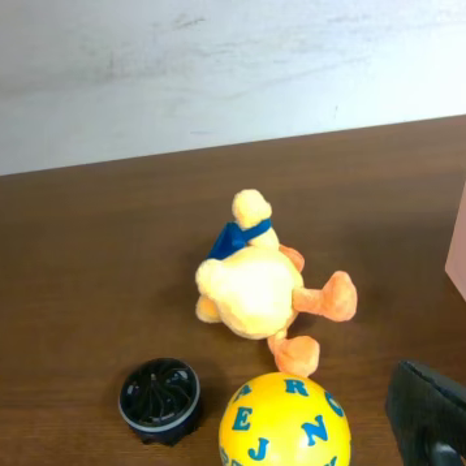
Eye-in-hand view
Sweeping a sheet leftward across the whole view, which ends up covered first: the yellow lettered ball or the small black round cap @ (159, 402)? the yellow lettered ball
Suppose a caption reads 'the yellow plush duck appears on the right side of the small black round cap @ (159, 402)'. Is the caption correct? yes
